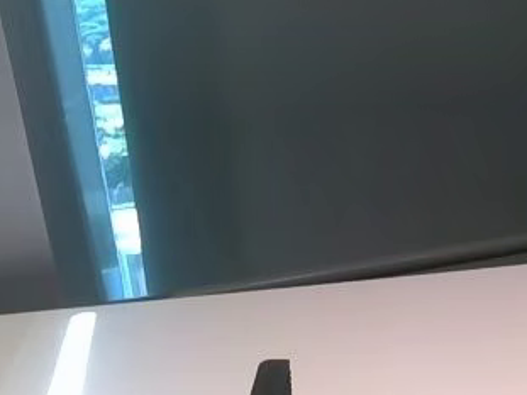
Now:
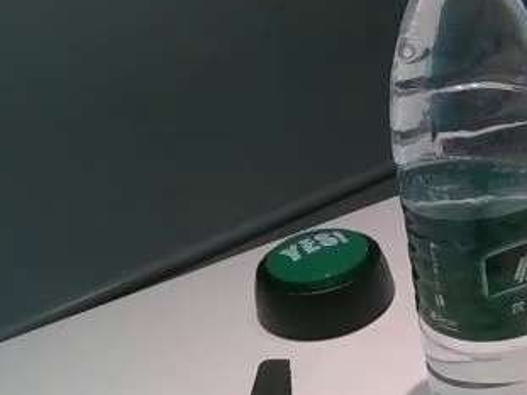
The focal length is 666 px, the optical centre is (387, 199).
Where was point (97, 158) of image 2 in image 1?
[367, 143]
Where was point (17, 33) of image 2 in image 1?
[334, 15]
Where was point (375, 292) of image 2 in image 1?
out of view
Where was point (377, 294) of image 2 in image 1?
out of view
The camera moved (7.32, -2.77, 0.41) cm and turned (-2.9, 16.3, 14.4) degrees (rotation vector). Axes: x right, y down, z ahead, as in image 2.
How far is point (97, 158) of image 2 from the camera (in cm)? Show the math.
Same point in image 1: (367, 143)
Lens distortion: small
Without the rotation = (367, 143) rotated by (2.9, -16.3, -14.4) degrees = (153, 137)
Parallax in x = 153 − 97 = 56 px
Pixels from centre = 153 − 387 = -234 px
Depth = (focal length × move right − pixels from centre × move ahead) / parallax = (666 × 7.32 − (-234) × 0.41) / 56 = (4875.12 − (-95.94)) / 56 = 4971.06 / 56 = 88.8 cm
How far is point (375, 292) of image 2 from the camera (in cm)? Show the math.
Same point in image 1: out of view, so can't triangulate
Depth by eye ≈ 38.4 cm
